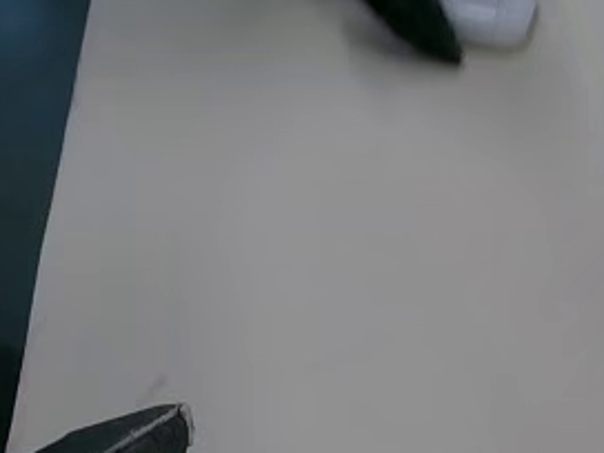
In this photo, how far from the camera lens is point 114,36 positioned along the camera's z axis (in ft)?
1.384

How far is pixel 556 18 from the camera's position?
40.0 cm

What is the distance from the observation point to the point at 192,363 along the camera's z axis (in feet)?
0.976

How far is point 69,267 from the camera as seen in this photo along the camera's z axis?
0.342m
